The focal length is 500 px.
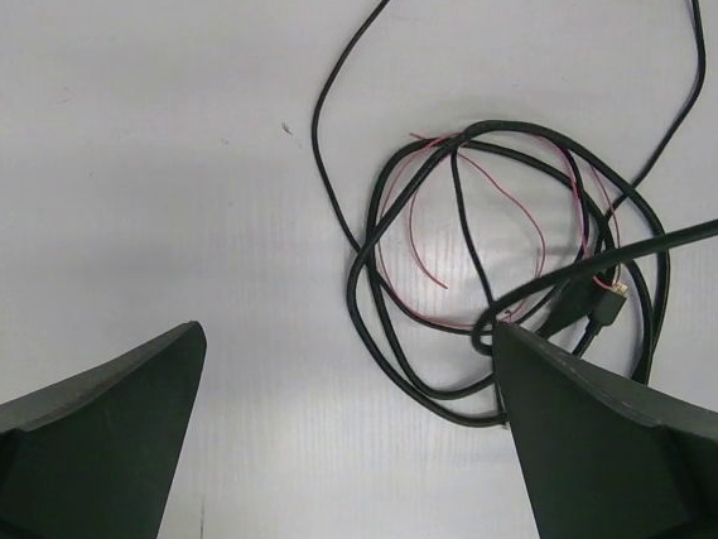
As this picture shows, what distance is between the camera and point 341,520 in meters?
0.294

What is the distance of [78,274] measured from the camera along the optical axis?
264mm

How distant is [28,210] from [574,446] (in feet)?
0.924

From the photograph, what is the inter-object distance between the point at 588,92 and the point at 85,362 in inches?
13.10

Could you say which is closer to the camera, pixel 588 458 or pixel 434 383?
pixel 588 458

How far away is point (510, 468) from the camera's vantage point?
30.7cm

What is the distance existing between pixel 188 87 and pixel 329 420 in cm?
20.4

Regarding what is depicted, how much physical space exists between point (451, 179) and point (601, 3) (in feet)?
0.467

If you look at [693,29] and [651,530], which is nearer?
[651,530]

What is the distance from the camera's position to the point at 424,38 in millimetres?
286

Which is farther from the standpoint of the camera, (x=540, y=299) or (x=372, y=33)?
(x=540, y=299)

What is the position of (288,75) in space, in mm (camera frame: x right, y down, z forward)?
(-41, -108, 276)

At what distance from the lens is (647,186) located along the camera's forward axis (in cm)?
31.1

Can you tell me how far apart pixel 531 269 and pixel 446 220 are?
62 mm

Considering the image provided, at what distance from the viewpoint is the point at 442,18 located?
0.942 feet

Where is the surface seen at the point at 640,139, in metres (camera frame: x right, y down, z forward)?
(0.173, -0.080, 0.309)

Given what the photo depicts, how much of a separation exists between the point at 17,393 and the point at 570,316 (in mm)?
321

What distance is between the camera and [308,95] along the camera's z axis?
0.278m

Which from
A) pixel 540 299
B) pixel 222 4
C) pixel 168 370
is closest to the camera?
pixel 168 370

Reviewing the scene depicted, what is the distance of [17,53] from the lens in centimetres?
25.5

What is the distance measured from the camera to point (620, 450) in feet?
0.263

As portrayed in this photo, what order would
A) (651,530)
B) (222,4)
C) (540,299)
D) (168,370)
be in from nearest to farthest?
(651,530) → (168,370) → (222,4) → (540,299)

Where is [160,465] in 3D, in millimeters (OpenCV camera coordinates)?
(-48, 47, 116)
